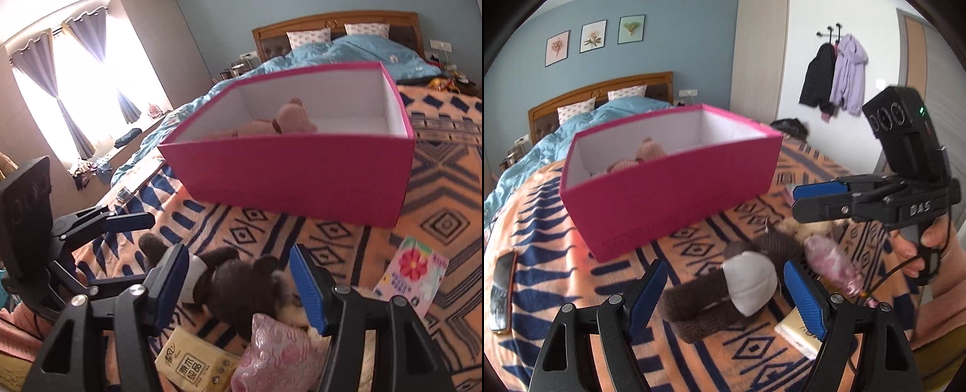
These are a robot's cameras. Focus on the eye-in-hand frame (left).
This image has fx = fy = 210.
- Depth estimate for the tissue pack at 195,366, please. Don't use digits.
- twelve centimetres
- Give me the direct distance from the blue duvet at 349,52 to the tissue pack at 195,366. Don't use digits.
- one hundred seventy-two centimetres
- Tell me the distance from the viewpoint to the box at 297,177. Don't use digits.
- nineteen centimetres
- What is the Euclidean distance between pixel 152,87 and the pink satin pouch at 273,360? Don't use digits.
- two hundred seventy-eight centimetres
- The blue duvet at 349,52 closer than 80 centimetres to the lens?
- no
